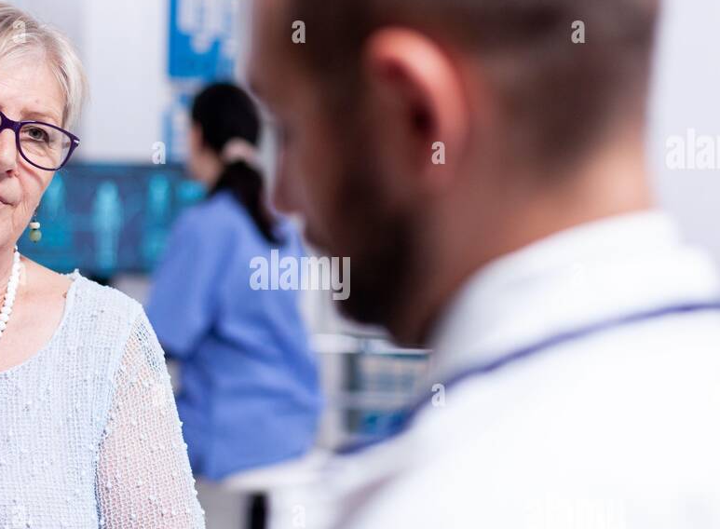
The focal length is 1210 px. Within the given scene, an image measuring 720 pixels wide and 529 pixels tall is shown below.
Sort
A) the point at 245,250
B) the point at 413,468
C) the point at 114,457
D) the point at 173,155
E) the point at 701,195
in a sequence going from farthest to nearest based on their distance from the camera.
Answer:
the point at 173,155
the point at 701,195
the point at 245,250
the point at 114,457
the point at 413,468

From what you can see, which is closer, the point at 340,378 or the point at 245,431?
the point at 245,431

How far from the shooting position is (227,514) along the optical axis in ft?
14.3

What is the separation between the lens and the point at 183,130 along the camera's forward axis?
471 cm

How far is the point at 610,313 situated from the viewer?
501 mm

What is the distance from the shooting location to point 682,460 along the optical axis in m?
0.46

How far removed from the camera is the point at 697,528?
1.51 ft

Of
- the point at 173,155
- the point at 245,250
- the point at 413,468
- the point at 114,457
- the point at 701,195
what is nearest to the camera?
the point at 413,468

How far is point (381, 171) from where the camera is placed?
52 centimetres

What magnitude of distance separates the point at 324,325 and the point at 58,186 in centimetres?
150

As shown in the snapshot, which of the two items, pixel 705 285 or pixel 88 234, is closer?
pixel 705 285

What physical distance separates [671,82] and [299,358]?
5.02ft

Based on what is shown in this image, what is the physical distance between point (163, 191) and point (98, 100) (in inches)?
16.0

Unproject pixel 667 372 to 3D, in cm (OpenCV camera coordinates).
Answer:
(12, 4, 49)

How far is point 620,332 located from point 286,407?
2.55 meters

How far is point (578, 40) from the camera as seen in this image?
1.71ft

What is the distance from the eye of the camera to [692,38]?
3.77 metres

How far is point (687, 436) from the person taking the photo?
0.47 m

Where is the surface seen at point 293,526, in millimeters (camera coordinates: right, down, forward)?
(-107, 423, 1940)

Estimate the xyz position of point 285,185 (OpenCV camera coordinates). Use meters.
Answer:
(-0.04, -0.04, 0.59)

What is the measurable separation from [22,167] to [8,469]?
0.31 m

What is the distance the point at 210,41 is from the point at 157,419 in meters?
3.69
